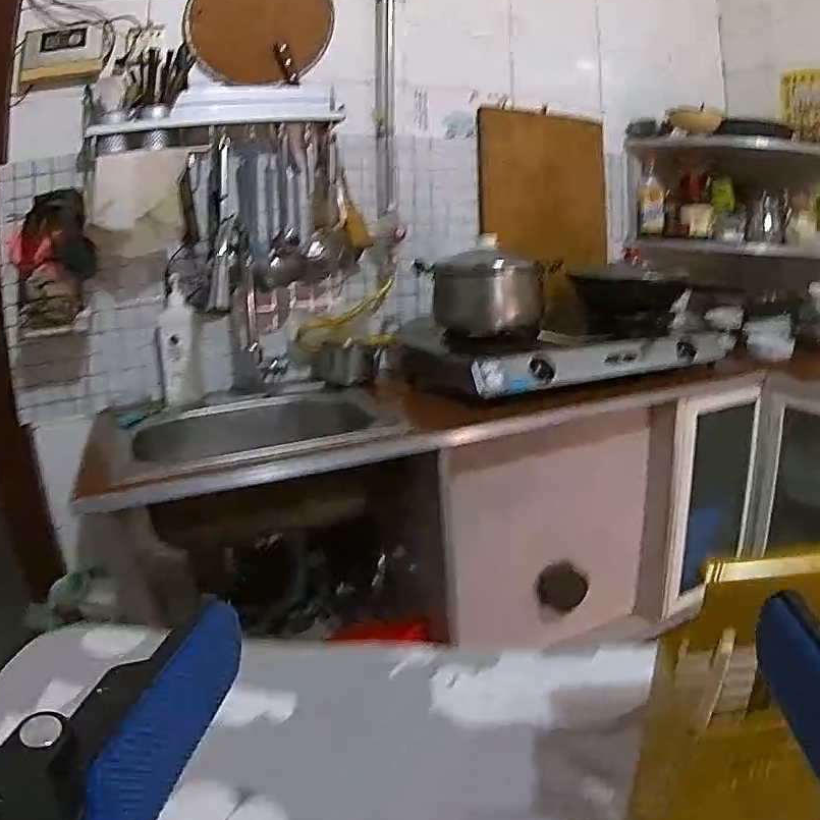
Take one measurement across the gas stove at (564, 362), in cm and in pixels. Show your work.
Real span ≈ 65.5 cm
Edge pixels: (398, 356), (688, 367)
Span in the image = √((688 - 398)² + (367 - 356)²) = 290 px
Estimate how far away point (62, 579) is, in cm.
113.9
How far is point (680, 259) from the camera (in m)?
1.957
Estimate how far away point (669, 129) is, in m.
1.714
